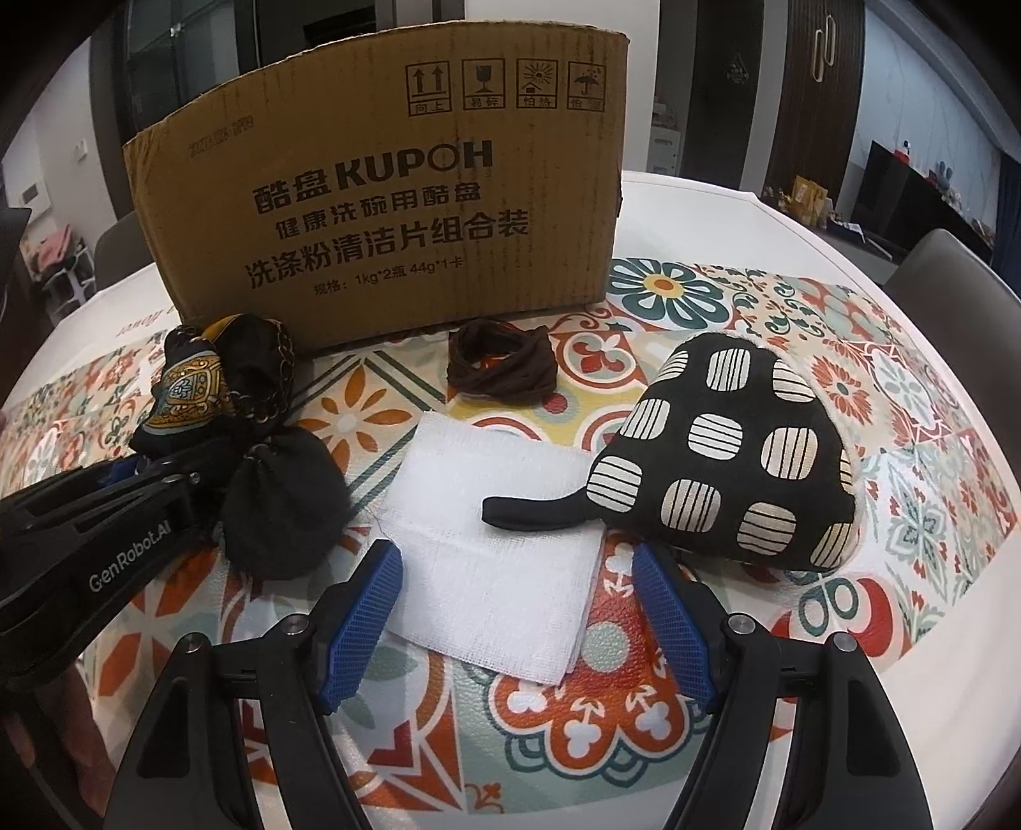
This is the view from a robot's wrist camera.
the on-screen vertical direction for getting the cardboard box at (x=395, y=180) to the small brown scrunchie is down
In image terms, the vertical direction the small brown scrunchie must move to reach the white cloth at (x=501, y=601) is down.
